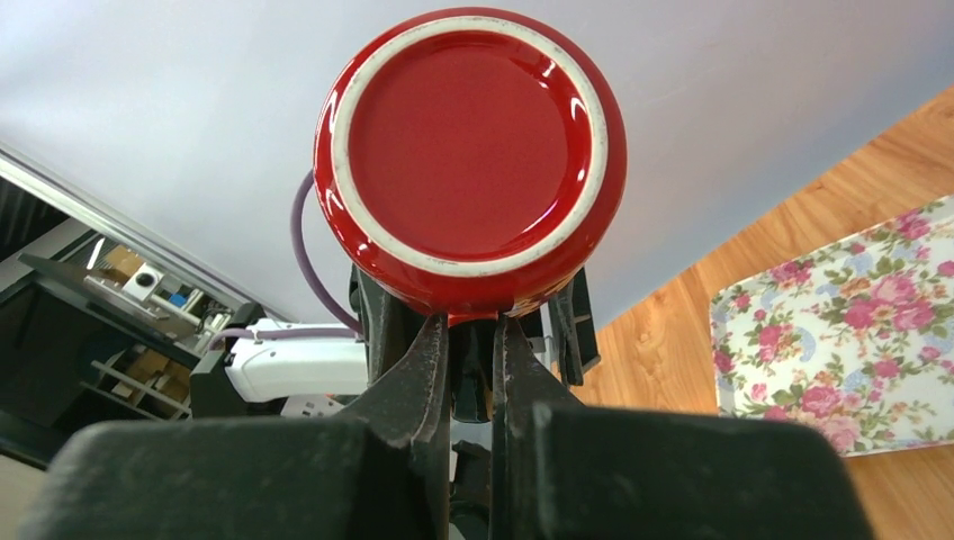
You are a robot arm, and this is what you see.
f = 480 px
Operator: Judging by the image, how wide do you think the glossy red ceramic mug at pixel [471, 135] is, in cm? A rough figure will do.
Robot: 8 cm.
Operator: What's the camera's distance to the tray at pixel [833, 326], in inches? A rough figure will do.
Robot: 17 in.
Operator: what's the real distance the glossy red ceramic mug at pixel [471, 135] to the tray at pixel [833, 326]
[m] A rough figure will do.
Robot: 0.47 m.
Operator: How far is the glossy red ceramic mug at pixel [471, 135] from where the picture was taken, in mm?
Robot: 122 mm.
